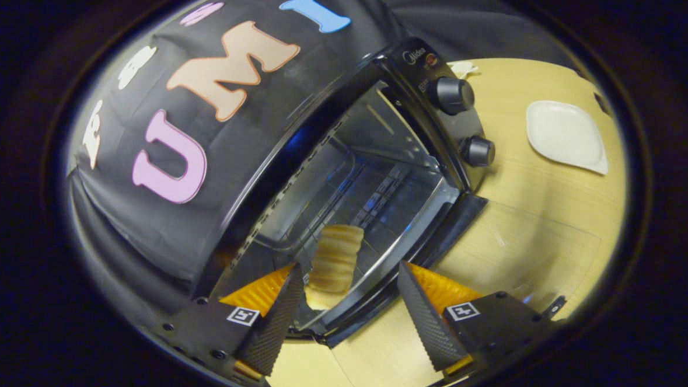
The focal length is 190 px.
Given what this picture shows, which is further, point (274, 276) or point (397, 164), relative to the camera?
point (397, 164)

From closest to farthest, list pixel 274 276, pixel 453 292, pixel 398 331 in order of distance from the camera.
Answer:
pixel 453 292
pixel 274 276
pixel 398 331

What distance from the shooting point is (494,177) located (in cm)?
16.9

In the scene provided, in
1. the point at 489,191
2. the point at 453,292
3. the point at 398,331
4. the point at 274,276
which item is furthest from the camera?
the point at 489,191

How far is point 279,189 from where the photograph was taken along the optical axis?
0.305ft

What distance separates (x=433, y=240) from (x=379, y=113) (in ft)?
0.440

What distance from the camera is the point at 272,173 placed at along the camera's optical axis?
0.289ft

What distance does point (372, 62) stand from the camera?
0.087 metres

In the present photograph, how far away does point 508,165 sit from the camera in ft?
0.529

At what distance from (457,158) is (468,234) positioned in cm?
9.1

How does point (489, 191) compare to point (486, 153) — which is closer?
point (486, 153)

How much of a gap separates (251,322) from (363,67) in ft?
0.520

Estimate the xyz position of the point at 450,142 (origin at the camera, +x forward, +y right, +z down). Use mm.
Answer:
(122, 79, -44)

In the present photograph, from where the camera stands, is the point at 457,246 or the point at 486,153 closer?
the point at 486,153

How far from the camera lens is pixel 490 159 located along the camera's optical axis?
128 mm

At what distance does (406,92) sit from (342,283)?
0.158 metres

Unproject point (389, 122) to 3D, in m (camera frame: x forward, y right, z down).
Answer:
(0.141, 0.036, -0.065)

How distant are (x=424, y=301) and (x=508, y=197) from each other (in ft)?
0.521

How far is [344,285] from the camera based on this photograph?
129 millimetres

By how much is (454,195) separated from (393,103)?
113 mm

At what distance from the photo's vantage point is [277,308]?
7.8 centimetres

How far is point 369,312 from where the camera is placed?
0.496 ft

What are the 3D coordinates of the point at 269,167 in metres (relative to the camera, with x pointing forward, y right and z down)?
(0.087, -0.036, -0.014)
